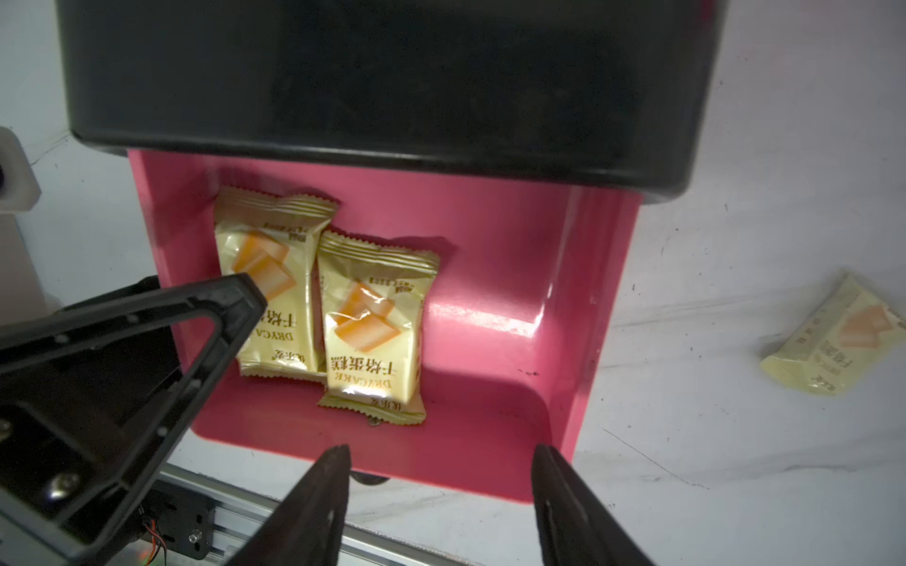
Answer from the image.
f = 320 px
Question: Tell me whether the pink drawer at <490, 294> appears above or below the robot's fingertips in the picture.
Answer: above

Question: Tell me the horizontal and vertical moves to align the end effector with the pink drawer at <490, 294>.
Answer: right: 2.0 cm / up: 1.9 cm

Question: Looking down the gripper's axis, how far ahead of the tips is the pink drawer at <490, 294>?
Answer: 6.6 cm

